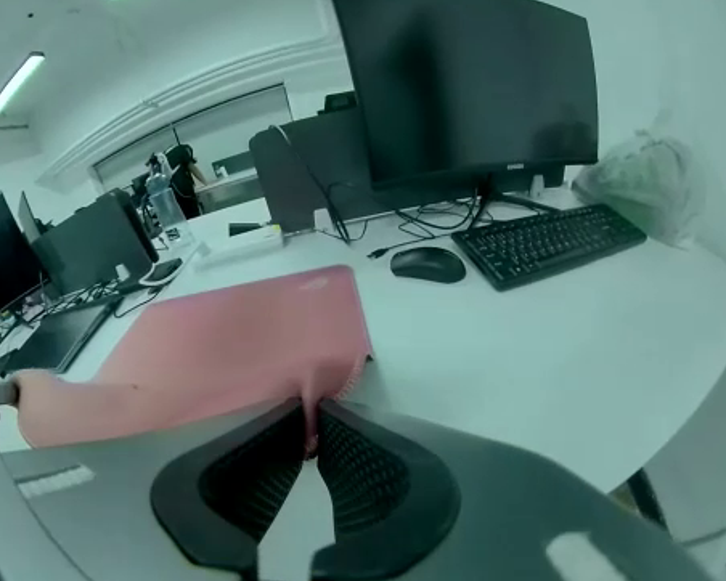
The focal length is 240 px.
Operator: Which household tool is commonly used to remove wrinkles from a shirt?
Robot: A clothes iron
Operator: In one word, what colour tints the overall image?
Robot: Green
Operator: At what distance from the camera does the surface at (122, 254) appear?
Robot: ~18.1 inches
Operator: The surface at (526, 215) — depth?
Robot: ~18.9 inches
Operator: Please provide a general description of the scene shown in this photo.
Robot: The photo shows a white desk in an office, with a black monitor, keyboard and mouse on it. The black jaws of a gripper are holding the edge of a pink, mat-like sheet that lies partly on the desk. More desks, screens and a person in dark clothing are visible in the background.
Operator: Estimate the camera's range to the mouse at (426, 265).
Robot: ~13.7 inches
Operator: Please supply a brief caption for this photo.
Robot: Gripper holding a pink mat at an office desk
